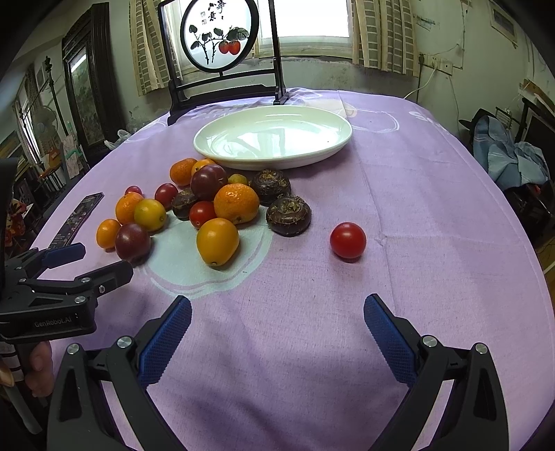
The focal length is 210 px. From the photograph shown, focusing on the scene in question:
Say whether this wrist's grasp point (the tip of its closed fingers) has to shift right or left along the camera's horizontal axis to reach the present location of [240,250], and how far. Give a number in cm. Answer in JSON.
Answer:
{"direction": "left", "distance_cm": 3.5}

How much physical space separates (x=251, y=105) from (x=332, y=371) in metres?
0.62

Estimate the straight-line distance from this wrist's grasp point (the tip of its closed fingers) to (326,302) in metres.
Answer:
0.04

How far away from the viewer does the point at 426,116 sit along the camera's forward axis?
1.357ft

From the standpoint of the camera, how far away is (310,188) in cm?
24.2

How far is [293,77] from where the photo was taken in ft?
3.06

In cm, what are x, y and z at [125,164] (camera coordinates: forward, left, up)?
(36.9, 34.4, 16.1)

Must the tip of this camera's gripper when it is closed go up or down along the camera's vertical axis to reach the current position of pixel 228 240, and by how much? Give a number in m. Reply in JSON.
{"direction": "up", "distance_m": 0.033}

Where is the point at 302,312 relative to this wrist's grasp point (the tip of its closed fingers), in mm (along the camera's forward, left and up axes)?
(18, -16, -18)

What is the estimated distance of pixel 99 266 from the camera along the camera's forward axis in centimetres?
19.1

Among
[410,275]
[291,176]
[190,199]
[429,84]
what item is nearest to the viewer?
[410,275]

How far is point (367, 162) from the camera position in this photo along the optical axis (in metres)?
0.27

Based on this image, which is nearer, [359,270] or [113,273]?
[113,273]

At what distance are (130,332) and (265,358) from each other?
0.12 m

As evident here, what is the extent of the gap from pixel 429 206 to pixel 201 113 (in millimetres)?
622

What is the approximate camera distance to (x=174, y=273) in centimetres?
17.8

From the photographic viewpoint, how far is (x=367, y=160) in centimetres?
27.4

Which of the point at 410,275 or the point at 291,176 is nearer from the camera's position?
the point at 410,275

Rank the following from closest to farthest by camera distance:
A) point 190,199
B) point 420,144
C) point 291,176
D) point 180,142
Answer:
1. point 190,199
2. point 291,176
3. point 420,144
4. point 180,142

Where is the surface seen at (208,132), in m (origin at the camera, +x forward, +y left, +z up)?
(0.338, 0.127, 0.188)

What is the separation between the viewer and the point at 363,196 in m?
0.23

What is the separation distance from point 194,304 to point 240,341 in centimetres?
5.0

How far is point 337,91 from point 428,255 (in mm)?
603

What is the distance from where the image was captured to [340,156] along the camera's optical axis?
286mm

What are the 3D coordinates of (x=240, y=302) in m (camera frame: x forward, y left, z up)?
(0.156, 0.029, -0.050)

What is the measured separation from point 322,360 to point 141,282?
0.570 ft

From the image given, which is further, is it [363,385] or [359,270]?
[359,270]
